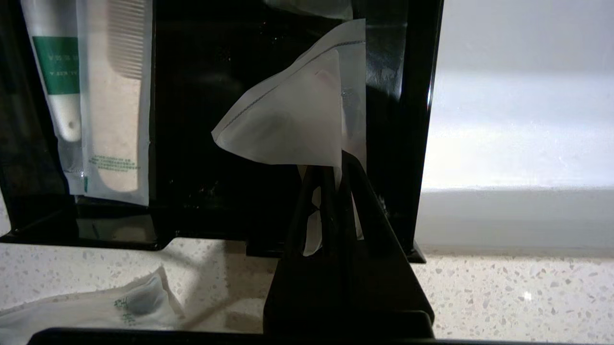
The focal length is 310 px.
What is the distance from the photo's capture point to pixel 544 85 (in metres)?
0.296

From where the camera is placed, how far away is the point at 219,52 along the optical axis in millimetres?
166

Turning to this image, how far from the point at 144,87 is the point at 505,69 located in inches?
12.21

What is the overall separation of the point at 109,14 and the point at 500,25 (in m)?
0.313

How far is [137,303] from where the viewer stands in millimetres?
200

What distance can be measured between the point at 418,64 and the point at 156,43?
0.135m

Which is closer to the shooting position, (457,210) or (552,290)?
(552,290)

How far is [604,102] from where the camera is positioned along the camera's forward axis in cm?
29.7

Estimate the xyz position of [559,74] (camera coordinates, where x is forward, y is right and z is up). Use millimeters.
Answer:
(294, 242, 96)

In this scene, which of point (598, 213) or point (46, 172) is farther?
point (598, 213)

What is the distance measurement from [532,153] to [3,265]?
1.502 ft

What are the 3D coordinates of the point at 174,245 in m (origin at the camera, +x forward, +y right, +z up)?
(0.207, -0.089, -0.048)

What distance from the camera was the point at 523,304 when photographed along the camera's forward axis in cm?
19.9

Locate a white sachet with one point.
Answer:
(288, 124)

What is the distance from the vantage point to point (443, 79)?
295 mm

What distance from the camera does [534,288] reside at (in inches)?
7.73

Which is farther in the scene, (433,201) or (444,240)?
(433,201)

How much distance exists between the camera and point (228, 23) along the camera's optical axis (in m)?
0.160
